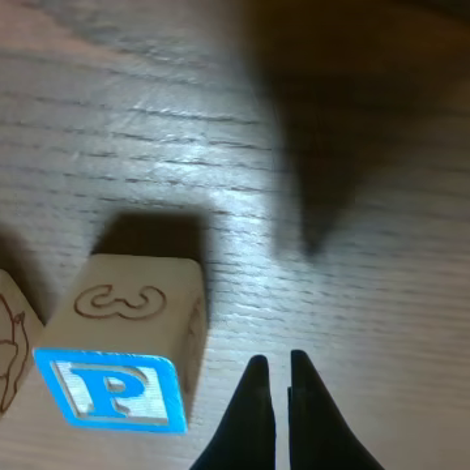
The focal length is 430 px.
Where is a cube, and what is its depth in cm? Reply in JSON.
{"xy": [122, 344], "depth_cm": 8.8}
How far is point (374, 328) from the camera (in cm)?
11.8
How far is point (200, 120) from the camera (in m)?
0.086
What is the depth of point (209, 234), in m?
0.103
